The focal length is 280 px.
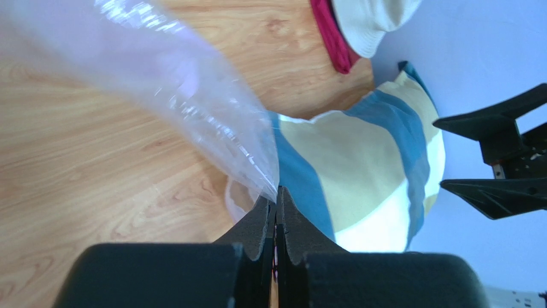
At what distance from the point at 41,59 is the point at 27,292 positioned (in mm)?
203

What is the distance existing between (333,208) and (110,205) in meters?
0.253

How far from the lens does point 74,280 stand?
31 mm

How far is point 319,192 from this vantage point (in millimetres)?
347

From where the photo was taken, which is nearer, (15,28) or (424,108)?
(15,28)

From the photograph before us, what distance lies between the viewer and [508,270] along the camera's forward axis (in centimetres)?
74.5

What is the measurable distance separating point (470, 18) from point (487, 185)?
0.541m

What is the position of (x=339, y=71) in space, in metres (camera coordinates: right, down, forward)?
(0.135, -0.186, 0.606)

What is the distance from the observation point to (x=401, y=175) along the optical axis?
1.510ft

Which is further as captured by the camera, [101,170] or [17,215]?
[101,170]

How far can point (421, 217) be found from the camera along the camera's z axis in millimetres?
595

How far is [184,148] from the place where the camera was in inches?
13.58

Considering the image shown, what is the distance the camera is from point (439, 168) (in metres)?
0.661

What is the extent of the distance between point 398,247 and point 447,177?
0.404 m

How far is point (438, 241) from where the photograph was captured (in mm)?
842

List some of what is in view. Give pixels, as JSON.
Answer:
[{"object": "bag", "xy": [186, 96]}]

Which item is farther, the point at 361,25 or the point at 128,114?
the point at 361,25

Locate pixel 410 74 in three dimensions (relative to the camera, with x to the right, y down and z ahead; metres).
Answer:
(0.365, -0.225, 0.753)
